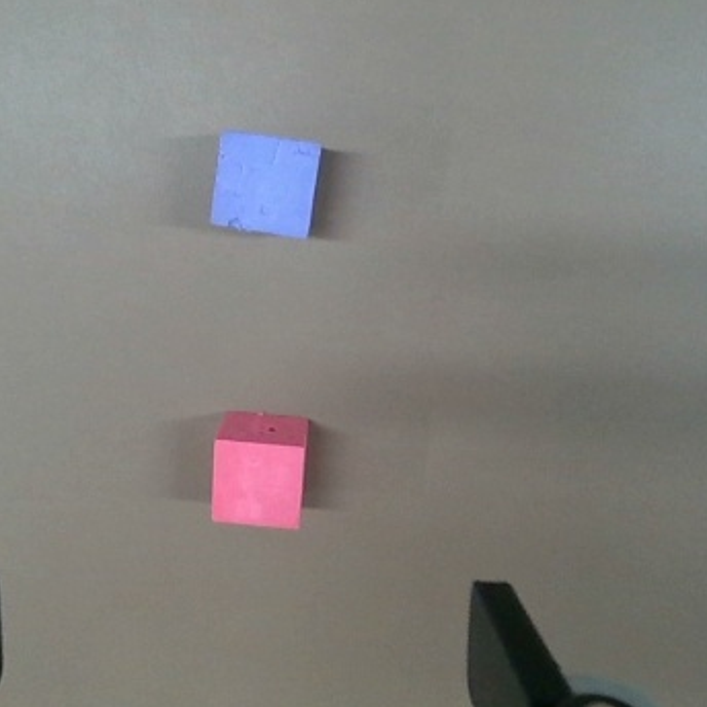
Give me the width of the purple-blue cube at pixel (264, 171), please. Answer in millimeters. Reply in plain English. About 59 millimetres.
Give me the width of the red-pink cube at pixel (259, 449), please. Answer in millimeters. Reply in plain English. About 59 millimetres.
